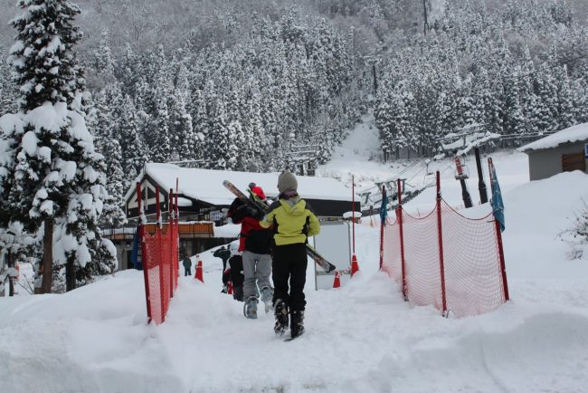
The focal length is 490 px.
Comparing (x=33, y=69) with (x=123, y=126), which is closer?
(x=33, y=69)

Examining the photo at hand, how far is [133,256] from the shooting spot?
582 cm

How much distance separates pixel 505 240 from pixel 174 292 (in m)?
12.9

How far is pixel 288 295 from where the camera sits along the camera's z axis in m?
6.07

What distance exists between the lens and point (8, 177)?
16828 mm

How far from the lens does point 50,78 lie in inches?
696

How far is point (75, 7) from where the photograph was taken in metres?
18.3

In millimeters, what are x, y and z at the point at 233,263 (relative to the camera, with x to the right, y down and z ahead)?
(-1153, 1274, 9422)

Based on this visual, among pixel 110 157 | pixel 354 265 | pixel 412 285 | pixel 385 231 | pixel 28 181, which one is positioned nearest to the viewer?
pixel 412 285

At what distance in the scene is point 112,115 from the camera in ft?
259

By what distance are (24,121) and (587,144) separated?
26.2 metres

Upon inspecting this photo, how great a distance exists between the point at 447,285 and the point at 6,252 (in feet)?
59.6

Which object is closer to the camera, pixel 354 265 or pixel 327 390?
pixel 327 390

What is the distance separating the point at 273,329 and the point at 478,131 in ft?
121

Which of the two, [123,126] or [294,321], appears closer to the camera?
[294,321]

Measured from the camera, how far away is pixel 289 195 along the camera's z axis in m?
6.07

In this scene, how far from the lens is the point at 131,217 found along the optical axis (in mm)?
50438

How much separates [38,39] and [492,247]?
665 inches

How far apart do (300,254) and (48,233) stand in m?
14.3

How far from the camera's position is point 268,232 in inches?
296

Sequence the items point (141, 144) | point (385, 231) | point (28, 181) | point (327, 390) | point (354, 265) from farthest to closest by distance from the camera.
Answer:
point (141, 144) > point (28, 181) > point (354, 265) > point (385, 231) > point (327, 390)

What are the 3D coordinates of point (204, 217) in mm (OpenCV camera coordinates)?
(-7607, 1815, 41969)

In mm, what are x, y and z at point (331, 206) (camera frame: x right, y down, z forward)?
(3771, 954, 49375)
